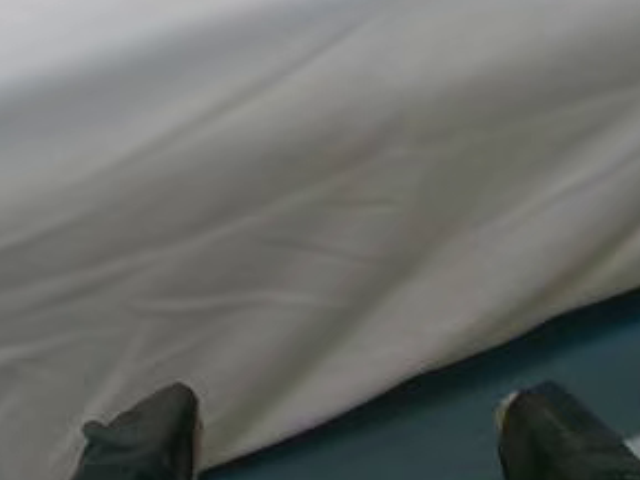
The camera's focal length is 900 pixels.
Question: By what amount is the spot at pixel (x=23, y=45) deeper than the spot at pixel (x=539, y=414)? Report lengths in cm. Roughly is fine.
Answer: About 14 cm

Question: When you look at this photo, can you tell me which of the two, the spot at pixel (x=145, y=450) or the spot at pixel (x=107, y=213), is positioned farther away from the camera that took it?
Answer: The spot at pixel (x=107, y=213)

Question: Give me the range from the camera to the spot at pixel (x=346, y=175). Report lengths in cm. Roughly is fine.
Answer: About 28 cm

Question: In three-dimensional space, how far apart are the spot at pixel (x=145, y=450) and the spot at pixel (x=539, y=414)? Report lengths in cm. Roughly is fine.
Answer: About 4 cm

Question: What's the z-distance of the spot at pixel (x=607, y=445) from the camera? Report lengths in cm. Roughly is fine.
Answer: About 9 cm

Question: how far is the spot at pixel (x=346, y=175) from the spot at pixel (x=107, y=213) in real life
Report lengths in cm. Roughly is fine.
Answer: About 7 cm

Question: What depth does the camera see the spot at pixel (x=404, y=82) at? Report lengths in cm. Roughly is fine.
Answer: About 27 cm

